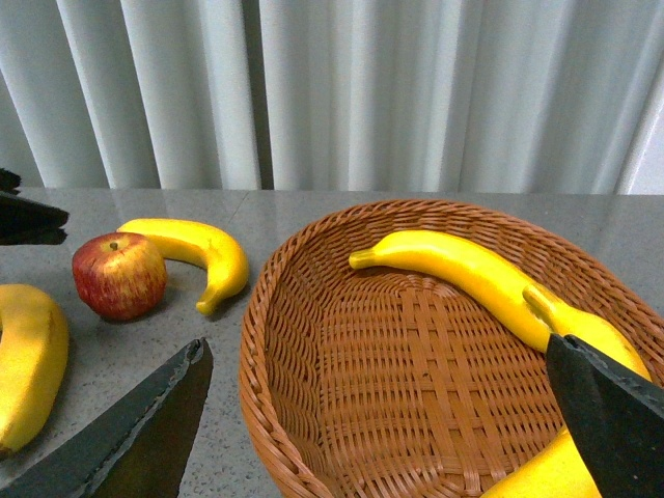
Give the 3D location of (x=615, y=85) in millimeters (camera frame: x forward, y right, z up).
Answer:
(564, 390, 233)

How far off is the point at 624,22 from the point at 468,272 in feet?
1.473

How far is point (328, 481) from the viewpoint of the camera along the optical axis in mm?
218

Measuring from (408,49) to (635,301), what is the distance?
42.8 cm

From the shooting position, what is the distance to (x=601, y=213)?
56.4 centimetres

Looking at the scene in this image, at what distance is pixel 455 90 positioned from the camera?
22.03 inches

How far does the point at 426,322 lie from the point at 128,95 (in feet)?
1.722

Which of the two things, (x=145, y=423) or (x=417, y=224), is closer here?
(x=145, y=423)

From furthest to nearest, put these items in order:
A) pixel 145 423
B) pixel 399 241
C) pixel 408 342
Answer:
pixel 399 241
pixel 408 342
pixel 145 423

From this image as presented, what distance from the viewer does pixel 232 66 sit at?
1.782 ft

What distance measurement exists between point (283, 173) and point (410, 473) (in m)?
0.481

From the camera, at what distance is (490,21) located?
535 millimetres

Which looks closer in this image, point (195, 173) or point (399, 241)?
point (399, 241)

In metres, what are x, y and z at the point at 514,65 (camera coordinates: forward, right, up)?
(0.559, 0.247, 0.257)

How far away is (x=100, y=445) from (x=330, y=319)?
0.277m

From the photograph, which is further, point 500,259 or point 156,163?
point 156,163

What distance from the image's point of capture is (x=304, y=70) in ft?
1.841

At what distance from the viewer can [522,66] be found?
557 mm

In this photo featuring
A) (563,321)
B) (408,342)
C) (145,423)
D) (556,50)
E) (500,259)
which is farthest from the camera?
(556,50)

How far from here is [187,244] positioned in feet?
1.353

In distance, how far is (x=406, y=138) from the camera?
623 millimetres

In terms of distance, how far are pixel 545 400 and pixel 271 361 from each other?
0.589 feet

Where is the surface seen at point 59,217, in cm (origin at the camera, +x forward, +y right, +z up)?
(25.0, -16.7, 2.2)
